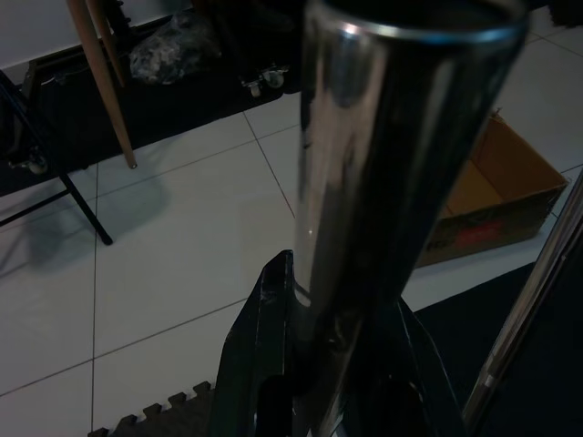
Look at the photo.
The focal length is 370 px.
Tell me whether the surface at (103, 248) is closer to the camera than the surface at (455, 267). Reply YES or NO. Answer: NO
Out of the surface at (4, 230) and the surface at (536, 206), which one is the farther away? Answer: the surface at (4, 230)
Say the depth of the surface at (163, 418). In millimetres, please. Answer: roughly 764mm
